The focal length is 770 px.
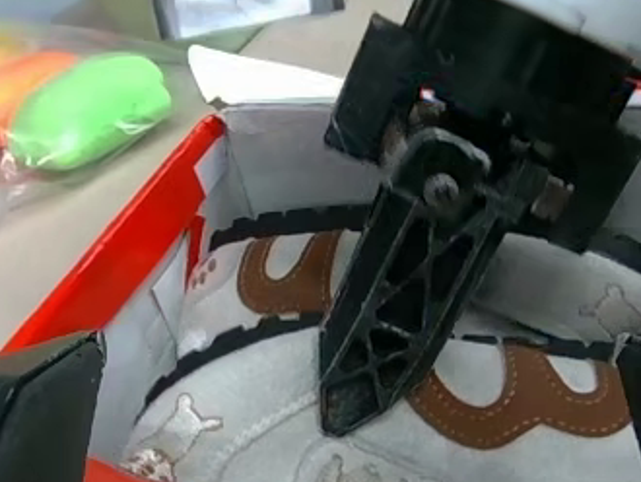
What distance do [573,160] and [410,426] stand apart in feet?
0.23

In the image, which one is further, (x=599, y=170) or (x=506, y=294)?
(x=506, y=294)

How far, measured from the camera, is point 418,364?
0.18 meters

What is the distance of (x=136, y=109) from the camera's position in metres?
0.42

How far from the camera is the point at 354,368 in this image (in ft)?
0.59

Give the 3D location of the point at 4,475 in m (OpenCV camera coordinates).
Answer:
(-0.028, 0.021, 0.066)

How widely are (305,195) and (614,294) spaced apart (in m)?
0.11

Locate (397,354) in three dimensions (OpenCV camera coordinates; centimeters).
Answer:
(1.8, 2.6, 17.6)

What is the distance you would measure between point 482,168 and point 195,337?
0.12 m

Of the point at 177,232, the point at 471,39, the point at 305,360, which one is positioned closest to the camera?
the point at 471,39

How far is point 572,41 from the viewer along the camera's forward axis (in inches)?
5.90

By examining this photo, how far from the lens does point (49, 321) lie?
0.21 metres

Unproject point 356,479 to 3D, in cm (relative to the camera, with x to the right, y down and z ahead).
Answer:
(0.8, 5.6, 17.6)

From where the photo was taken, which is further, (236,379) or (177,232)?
(177,232)

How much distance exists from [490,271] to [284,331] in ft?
0.19

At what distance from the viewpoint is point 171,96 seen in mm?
454

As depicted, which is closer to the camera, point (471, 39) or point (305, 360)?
point (471, 39)

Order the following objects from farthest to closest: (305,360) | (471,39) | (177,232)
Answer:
1. (177,232)
2. (305,360)
3. (471,39)

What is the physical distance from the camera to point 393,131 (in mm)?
169

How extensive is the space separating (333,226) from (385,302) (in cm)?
7.9

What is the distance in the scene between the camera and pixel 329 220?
252mm

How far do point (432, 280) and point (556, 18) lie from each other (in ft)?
0.19

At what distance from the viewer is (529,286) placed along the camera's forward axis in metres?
0.21
